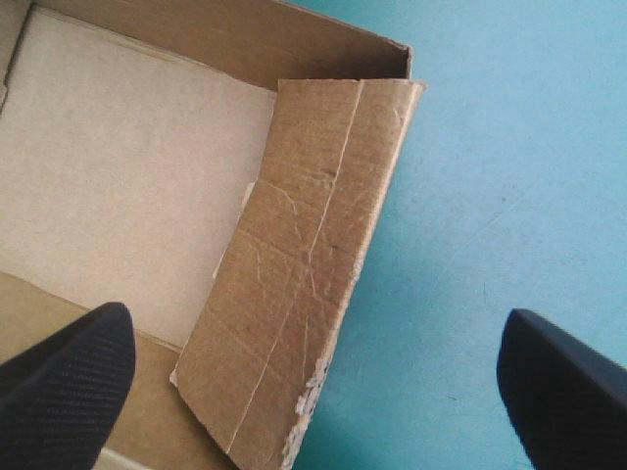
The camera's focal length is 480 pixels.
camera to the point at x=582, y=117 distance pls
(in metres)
0.291 m

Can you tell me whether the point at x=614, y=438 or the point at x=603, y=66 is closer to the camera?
The point at x=614, y=438

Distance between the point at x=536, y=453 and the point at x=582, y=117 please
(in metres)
0.242 m

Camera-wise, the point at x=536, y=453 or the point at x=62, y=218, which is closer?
The point at x=536, y=453

